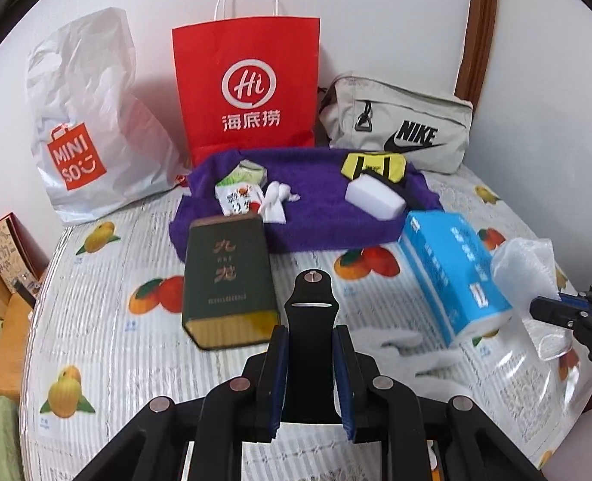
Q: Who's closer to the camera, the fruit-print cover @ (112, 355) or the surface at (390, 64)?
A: the fruit-print cover @ (112, 355)
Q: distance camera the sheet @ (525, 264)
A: 5.3 inches
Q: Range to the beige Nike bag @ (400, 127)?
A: 17.5 inches
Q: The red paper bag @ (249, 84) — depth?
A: 14.2 inches
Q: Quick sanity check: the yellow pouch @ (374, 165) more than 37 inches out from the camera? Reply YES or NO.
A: NO
